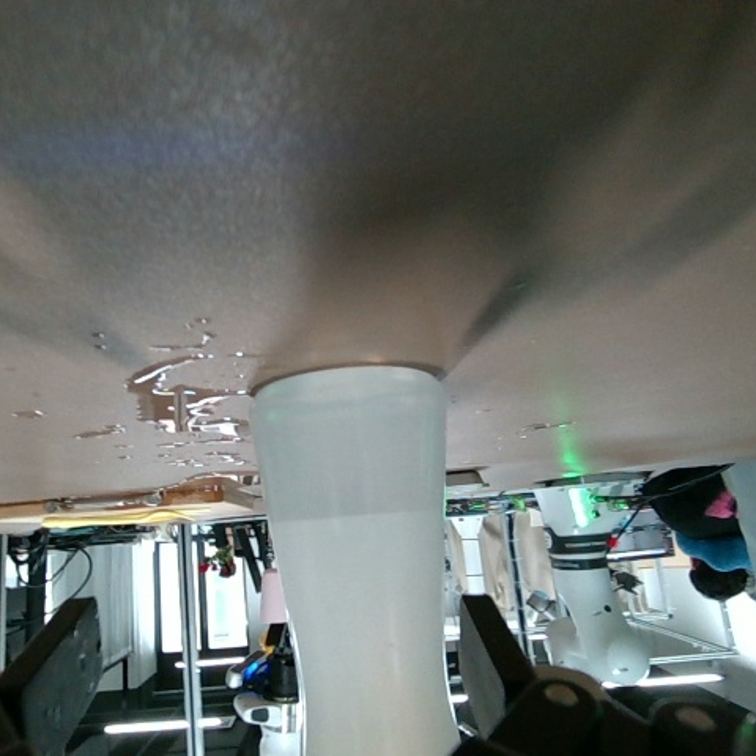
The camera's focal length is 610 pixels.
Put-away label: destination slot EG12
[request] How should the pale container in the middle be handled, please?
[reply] Grip it gently and keep it level.
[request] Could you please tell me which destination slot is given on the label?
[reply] The destination slot is EG12.
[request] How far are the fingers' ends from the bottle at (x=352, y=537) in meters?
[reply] ~0.032 m
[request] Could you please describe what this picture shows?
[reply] It is an upside-down view of a pale, translucent container on a wet tabletop between dark gripper fingers, with robot arms and a person in the room behind.
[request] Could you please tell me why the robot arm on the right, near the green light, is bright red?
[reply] It isn't red; it's mostly white.
